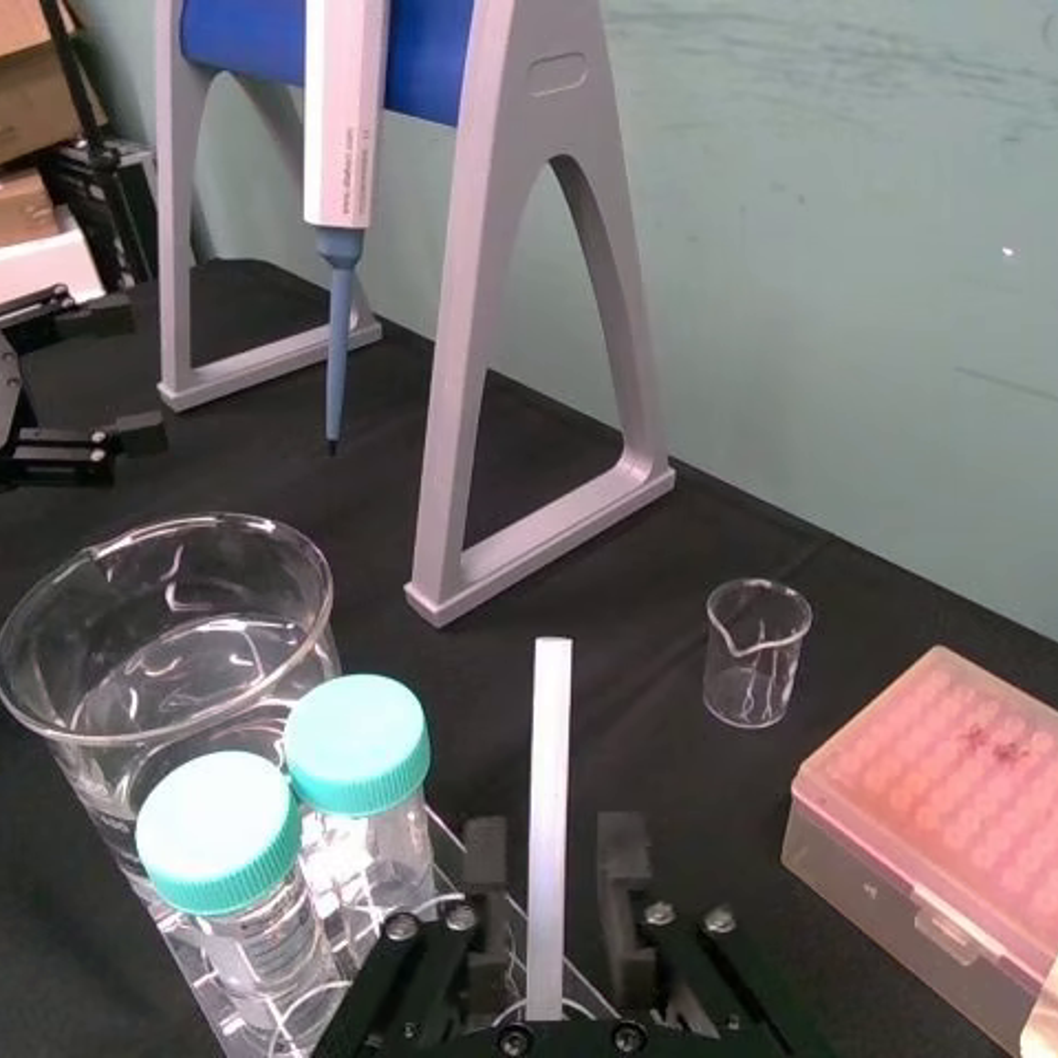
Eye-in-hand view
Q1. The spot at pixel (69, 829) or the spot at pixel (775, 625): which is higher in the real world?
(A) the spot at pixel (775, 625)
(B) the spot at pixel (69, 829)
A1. (A)

